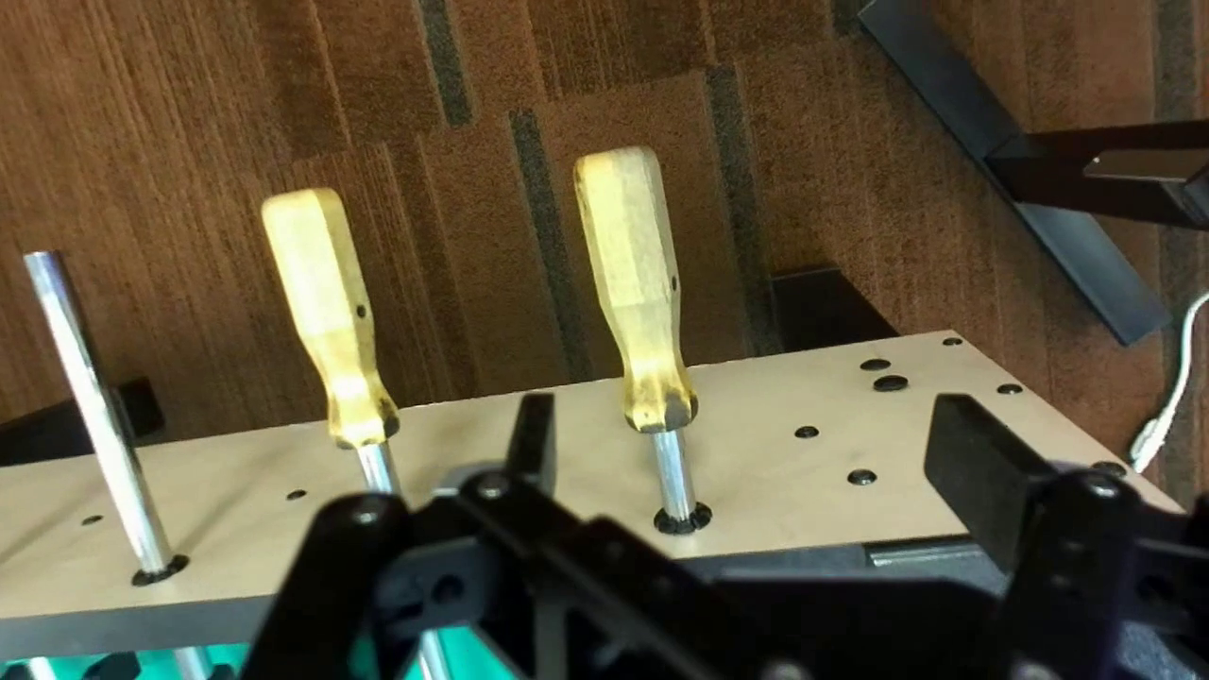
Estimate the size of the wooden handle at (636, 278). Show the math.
Real size ≈ 12.5 cm
Edge pixels: (612, 150), (666, 431)
Size in the image = √((666 − 612)² + (431 − 150)²) = 286 px
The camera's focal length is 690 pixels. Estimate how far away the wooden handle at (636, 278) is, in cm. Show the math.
Depth = focal length × real size / size in the image = 690 × 12.5 / 286 = 30.2 cm
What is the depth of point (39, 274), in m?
0.35
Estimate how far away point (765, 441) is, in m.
0.41
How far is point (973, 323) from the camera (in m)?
1.09
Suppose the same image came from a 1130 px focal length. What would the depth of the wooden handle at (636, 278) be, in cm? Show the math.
Depth = focal length × real size / size in the image = 1130 × 12.5 / 286 = 49.4 cm
